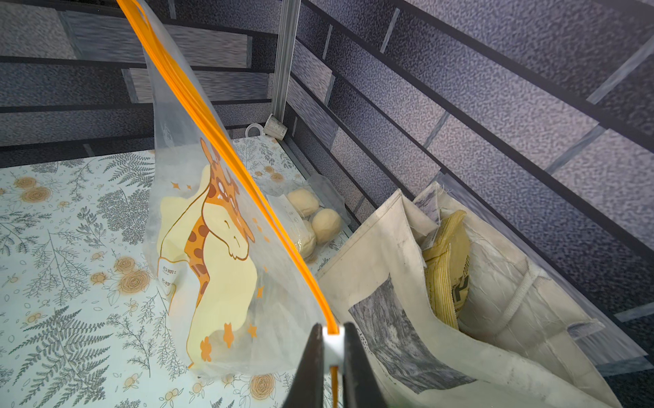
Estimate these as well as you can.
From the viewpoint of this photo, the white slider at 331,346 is 8.5 cm away.
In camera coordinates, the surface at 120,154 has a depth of 58.2 cm.
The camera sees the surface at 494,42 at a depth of 34.5 cm.
